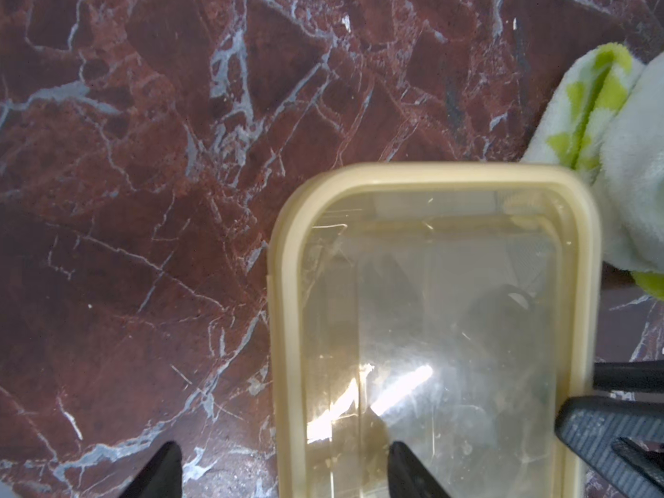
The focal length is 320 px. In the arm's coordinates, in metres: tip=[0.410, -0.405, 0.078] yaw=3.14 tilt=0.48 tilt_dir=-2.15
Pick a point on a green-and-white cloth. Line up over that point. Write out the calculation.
Green-and-white cloth: at (648, 129)
Where the gripper would land: (288, 459)
Gap right in the image: about 0.181 m
Gap up in the image: about 0.110 m
Image right, in the arm's axes = (cos(yaw), sin(yaw)) = (cos(3.14), sin(3.14)) = (-1.000, 0.002)
Image up, in the arm's axes = (-sin(yaw), cos(yaw)) = (-0.002, -1.000)
Move = gap right * image right + gap up * image up = 0.181 * (-1.000, 0.002) + 0.110 * (-0.002, -1.000) = (-0.181, -0.110) m
Target = tip + move = (0.410, -0.405) + (-0.181, -0.110) = (0.229, -0.515) m
Length of the move = sqrt((-0.181)^2 + (-0.110)^2) = 0.212 m
Lined up to begin with (within 0.02 m)? 0.212 >= 0.02, so no
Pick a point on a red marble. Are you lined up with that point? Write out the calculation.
Red marble: at (74, 147)
Where the gripper would land: (288, 459)
Gap right in the image: about -0.070 m
Gap up in the image: about 0.097 m
Image right, in the arm's axes = (cos(yaw), sin(yaw)) = (cos(3.14), sin(3.14)) = (-1.000, 0.002)
Image up, in the arm's axes = (-sin(yaw), cos(yaw)) = (-0.002, -1.000)
Move = gap right * image right + gap up * image up = -0.070 * (-1.000, 0.002) + 0.097 * (-0.002, -1.000) = (0.070, -0.097) m
Target = tip + move = (0.410, -0.405) + (0.070, -0.097) = (0.480, -0.502) m
Length of the move = sqrt(0.070^2 + (-0.097)^2) = 0.120 m
Lined up (within 0.02 m)? 0.120 >= 0.02, so no
